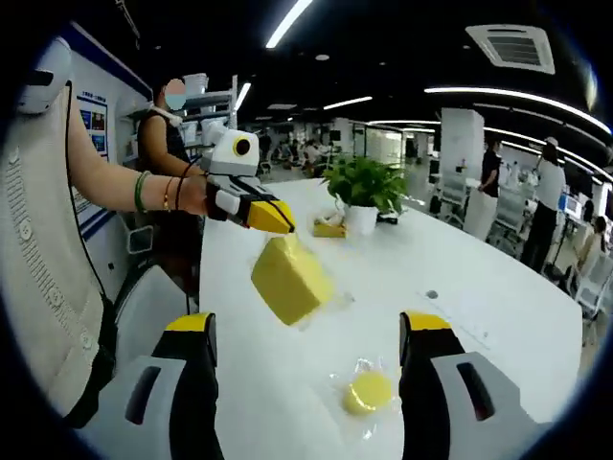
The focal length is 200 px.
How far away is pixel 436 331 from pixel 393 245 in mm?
732

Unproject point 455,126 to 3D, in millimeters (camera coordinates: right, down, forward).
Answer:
(3736, -2548, 3632)

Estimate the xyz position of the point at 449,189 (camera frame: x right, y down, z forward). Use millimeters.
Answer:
(2486, -655, 2872)

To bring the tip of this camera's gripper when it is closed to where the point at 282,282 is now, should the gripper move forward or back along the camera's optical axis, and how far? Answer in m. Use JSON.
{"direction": "forward", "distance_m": 0.080}

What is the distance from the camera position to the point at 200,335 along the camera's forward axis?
7.6 centimetres

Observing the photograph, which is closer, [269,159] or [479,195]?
[479,195]

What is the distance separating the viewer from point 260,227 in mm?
210

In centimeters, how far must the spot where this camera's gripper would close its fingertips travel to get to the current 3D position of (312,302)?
6.3

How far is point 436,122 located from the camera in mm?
3967

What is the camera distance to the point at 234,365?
0.31m

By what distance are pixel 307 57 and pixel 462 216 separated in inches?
147.73

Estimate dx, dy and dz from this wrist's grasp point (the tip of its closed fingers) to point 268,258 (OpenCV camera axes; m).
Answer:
(-0.054, -0.021, 0.090)

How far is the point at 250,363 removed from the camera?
321mm

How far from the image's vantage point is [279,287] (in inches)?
8.30

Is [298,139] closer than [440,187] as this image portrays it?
No

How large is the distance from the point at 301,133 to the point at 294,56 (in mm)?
3055

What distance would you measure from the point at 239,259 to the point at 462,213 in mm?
3374

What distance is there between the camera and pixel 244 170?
270 mm

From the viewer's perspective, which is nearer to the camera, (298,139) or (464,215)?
(464,215)

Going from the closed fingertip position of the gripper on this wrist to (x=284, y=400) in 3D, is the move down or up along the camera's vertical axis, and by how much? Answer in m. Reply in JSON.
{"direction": "down", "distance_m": 0.245}

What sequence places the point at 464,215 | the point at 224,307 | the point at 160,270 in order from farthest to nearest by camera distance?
the point at 464,215 > the point at 224,307 > the point at 160,270

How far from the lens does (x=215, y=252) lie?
718 mm

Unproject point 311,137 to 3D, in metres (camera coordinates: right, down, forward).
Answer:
(0.118, -2.672, 5.660)

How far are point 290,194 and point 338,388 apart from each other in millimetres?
1348

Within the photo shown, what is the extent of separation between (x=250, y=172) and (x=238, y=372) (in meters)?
0.36

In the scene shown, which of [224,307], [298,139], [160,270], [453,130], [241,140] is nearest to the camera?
[241,140]

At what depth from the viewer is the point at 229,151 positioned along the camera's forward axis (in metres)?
0.24
